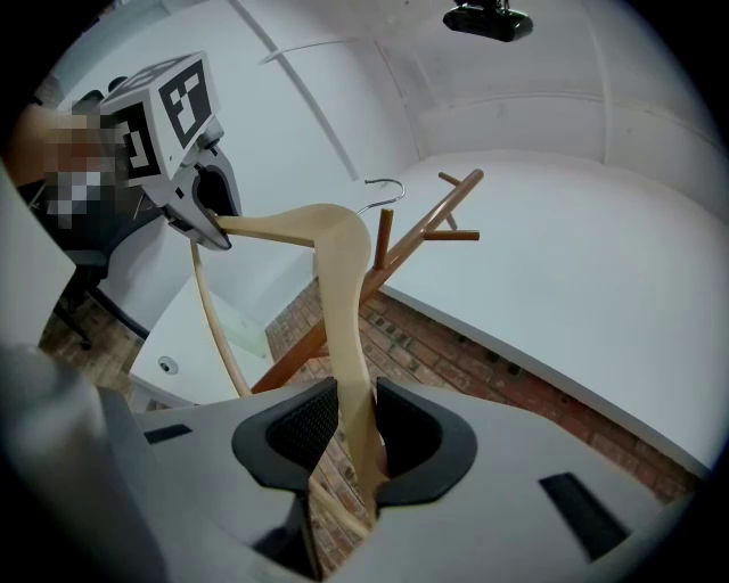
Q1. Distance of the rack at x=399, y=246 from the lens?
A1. approximately 27 centimetres

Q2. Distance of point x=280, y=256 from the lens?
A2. approximately 108 centimetres

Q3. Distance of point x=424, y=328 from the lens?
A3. approximately 61 centimetres

